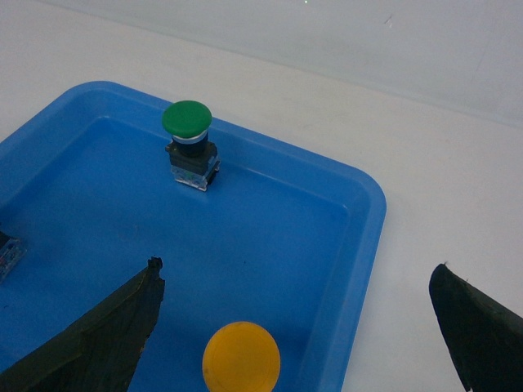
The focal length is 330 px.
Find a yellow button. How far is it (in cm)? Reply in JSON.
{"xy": [242, 357], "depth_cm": 15.7}
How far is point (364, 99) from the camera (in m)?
0.403
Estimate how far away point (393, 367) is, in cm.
23.2
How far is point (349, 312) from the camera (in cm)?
22.0
